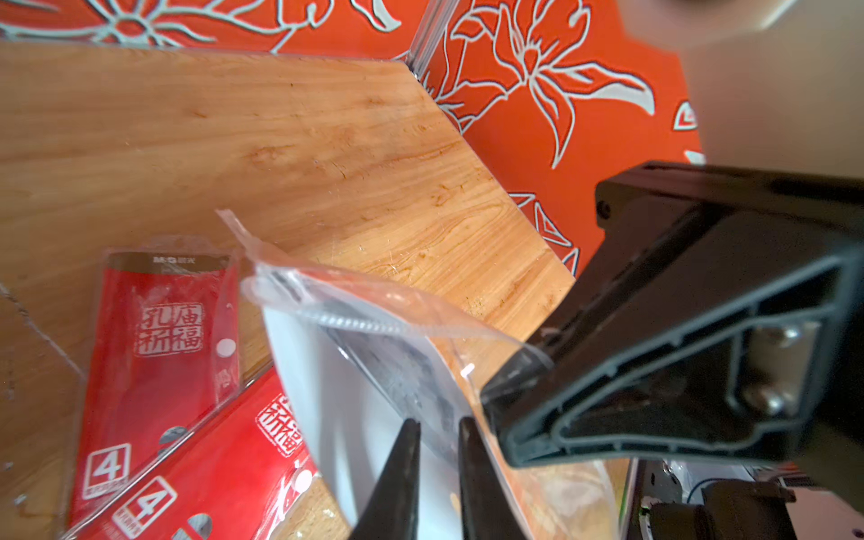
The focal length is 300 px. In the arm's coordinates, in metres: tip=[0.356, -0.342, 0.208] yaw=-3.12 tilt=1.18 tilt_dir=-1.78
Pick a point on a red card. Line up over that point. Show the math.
Red card: at (163, 362)
Going straight down, the gripper lands at: (314, 475)
Error right in the image ≈ -0.116 m
Error up in the image ≈ 0.058 m
Image right, in the arm's axes = (cos(yaw), sin(yaw)) = (cos(-3.12), sin(-3.12)) = (-1.000, -0.022)
Image up, in the arm's axes = (-sin(yaw), cos(yaw)) = (0.022, -1.000)
Move = error right · image right + error up · image up = -0.116 · (-1.000, -0.022) + 0.058 · (0.022, -1.000) = (0.117, -0.055) m
New position = tip + move = (0.356, -0.342) + (0.117, -0.055) = (0.473, -0.397) m
Length of the move = √(0.117² + (-0.055)²) = 0.129 m
Lined up to begin with (within 0.02 m)? 0.129 ≥ 0.02, so no
